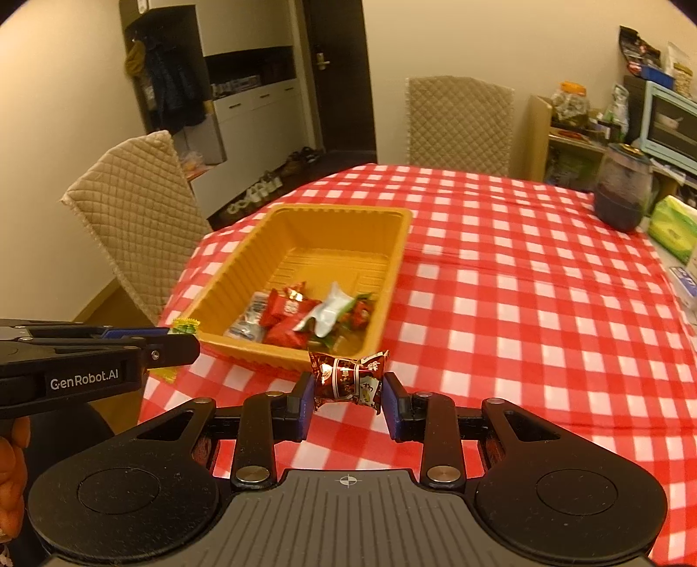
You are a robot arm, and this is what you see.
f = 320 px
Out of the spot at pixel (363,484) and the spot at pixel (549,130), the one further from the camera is the spot at pixel (549,130).
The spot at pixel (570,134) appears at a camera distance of 859 millimetres.
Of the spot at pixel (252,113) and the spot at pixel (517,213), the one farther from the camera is the spot at pixel (252,113).
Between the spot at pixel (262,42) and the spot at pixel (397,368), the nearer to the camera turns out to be the spot at pixel (397,368).
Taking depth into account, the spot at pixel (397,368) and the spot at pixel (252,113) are 2657 millimetres apart.
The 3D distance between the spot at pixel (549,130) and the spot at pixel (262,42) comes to 2516 millimetres.
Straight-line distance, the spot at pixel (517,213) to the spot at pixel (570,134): 735 millimetres.
